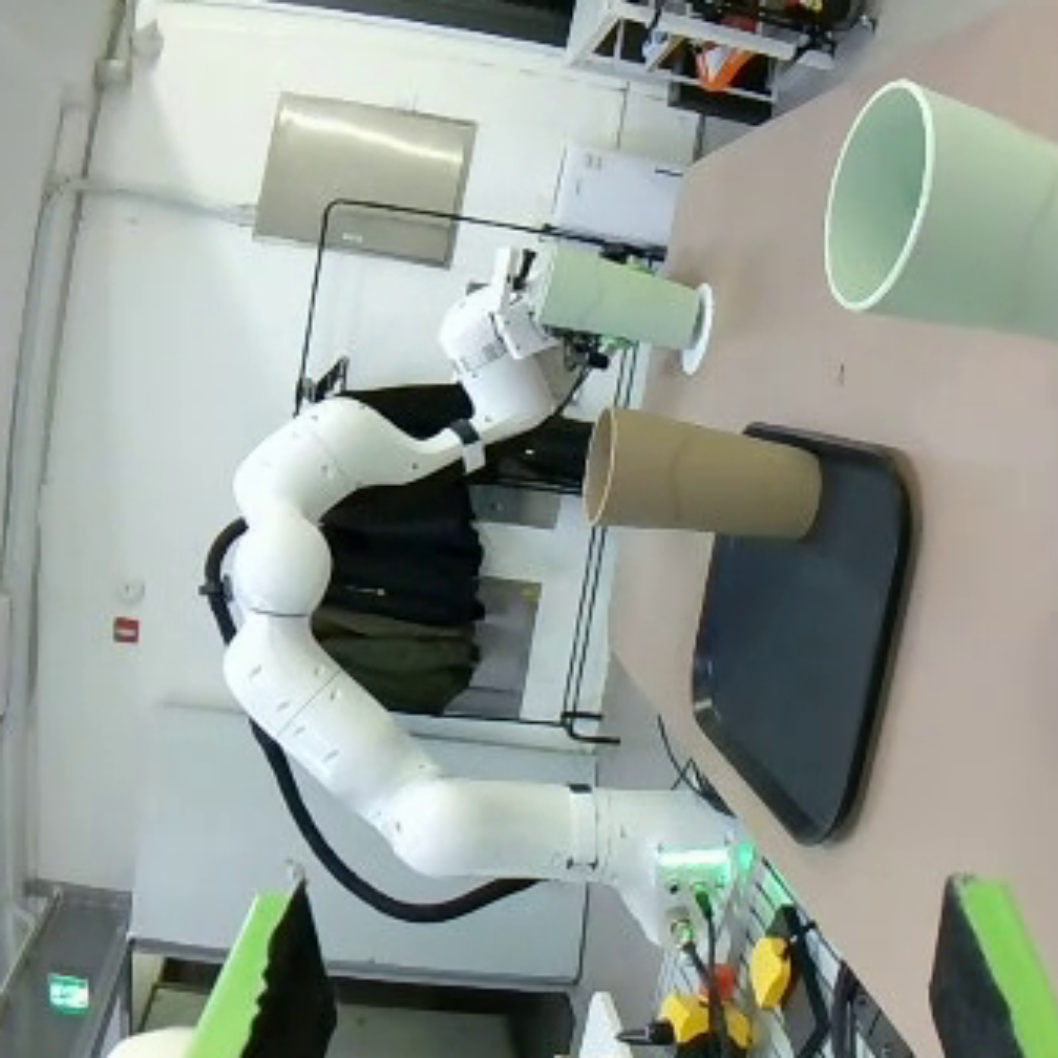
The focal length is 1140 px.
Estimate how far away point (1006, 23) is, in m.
0.59
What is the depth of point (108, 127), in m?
4.05
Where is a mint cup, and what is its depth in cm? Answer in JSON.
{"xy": [961, 215], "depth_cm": 35.7}
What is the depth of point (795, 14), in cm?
298.6
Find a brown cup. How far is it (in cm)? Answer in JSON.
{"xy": [662, 473], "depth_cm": 76.9}
